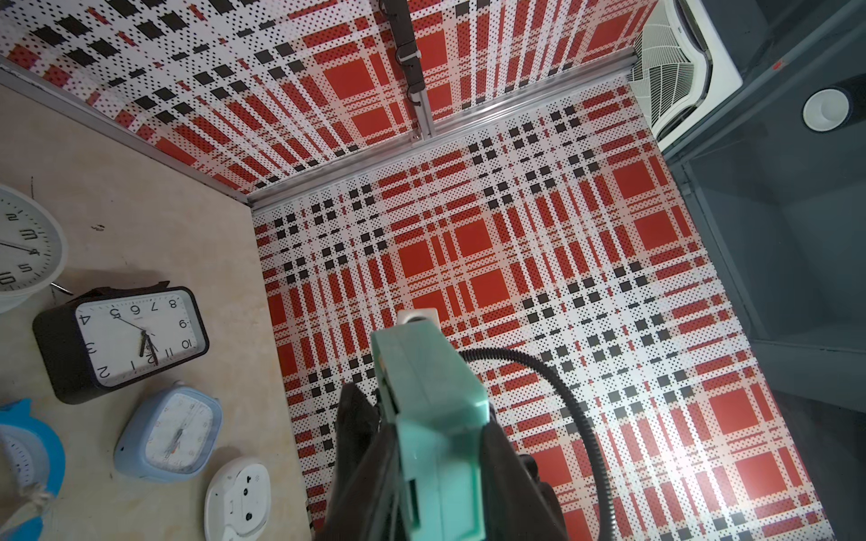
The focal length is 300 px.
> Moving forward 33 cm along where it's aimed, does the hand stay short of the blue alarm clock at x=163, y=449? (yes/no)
No
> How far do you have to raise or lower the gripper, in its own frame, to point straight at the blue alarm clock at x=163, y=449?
It's 25.0 cm down.
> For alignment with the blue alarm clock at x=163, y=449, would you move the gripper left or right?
From what I can see, left.
